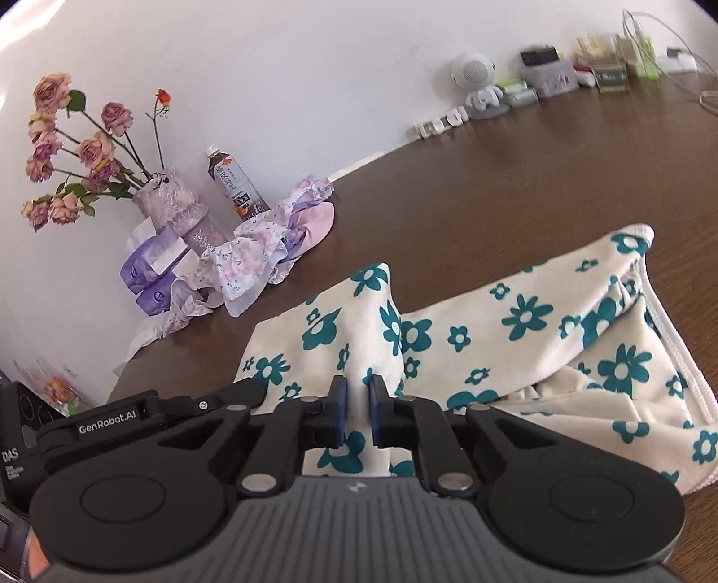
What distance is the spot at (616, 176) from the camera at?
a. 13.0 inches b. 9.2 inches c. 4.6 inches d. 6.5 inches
b
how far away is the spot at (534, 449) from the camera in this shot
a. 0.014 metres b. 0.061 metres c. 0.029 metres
b
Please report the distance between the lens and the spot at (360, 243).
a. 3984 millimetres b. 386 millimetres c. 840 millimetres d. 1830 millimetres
b
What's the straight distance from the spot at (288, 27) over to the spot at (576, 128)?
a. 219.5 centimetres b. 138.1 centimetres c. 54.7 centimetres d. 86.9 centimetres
c
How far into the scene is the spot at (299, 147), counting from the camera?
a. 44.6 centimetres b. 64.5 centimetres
b
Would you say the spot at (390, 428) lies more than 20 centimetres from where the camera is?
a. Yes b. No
b
